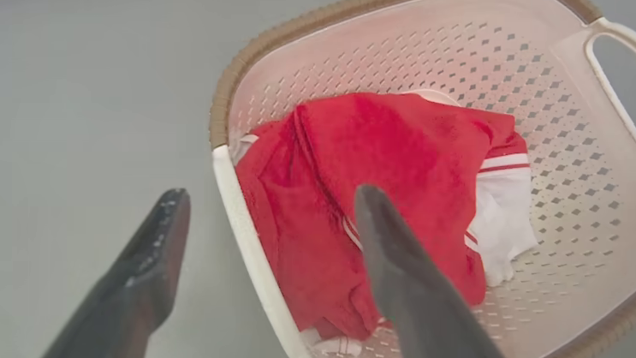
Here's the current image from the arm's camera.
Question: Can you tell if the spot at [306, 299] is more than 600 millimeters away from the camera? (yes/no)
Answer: No

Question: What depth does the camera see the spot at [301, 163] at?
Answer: 343 millimeters

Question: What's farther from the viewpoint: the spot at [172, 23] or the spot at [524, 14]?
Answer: The spot at [172, 23]

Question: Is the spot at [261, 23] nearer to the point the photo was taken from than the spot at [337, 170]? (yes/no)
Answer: No

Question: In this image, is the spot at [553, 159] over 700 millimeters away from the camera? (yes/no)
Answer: No

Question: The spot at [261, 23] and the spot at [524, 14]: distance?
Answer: 241 millimeters

